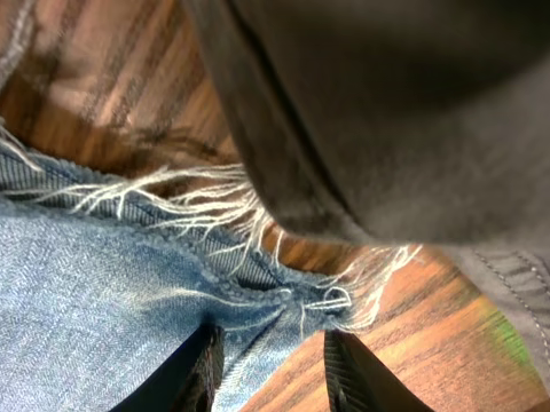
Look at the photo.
From where the fingers are now, what move reaches the blue cloth at (62,296)? Give all three directions. In the end effector's own frame, reaching the blue cloth at (62,296) takes a move of 4 centimetres left, 2 centimetres up and 1 centimetre back.
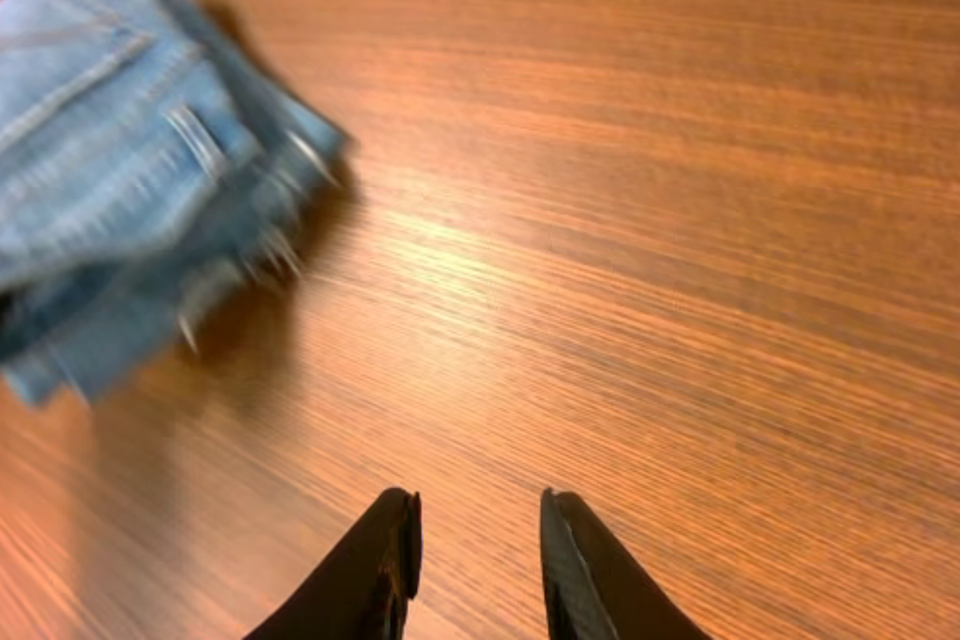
From where the fingers are now, what move reaches the blue cloth at (88,114)? Give all three directions. In the end effector's own frame, reaching the blue cloth at (88,114) takes a move of 21 centimetres left, 2 centimetres up and 27 centimetres forward.
